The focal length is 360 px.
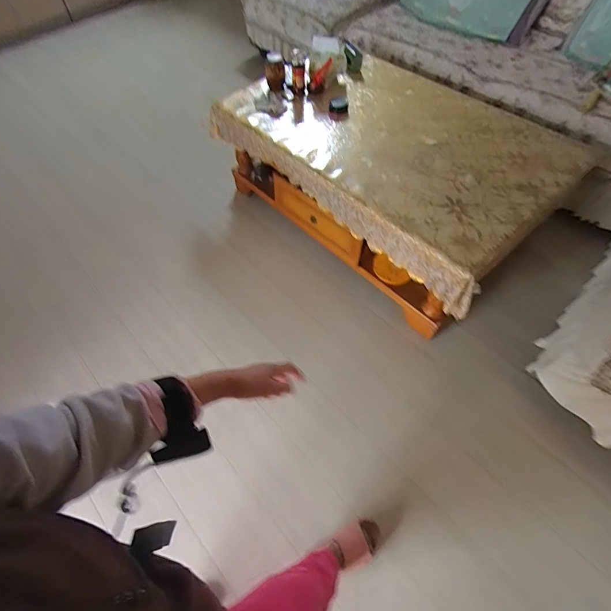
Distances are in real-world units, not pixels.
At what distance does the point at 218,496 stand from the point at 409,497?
64.4 centimetres

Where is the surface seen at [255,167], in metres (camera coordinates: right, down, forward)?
(-0.241, -0.651, 1.701)

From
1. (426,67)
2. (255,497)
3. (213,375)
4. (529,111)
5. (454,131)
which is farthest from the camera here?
(426,67)

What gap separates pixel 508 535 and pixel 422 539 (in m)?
0.268

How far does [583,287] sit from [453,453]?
901mm

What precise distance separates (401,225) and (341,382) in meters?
0.681

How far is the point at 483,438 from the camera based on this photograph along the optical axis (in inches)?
49.60

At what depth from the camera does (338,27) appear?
2249 mm

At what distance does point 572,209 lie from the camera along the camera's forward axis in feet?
5.552

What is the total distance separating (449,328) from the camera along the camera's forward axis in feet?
4.682

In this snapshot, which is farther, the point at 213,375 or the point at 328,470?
the point at 328,470

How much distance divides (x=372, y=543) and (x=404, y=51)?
2.230 metres

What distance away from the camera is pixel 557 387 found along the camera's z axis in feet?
3.774

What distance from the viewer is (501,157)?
4.444 feet

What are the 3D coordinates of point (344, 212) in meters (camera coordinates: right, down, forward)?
(0.136, -0.335, 1.310)

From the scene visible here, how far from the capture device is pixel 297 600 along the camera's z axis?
1.970 feet

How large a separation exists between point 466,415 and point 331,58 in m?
1.524

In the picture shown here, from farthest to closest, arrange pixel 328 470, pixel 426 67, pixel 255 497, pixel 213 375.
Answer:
pixel 426 67
pixel 328 470
pixel 255 497
pixel 213 375

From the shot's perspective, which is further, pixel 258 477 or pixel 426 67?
pixel 426 67

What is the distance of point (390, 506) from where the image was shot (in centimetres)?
120.0

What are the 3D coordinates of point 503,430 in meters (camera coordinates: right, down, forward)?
(0.671, 0.430, 1.241)

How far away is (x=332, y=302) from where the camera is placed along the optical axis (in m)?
1.603
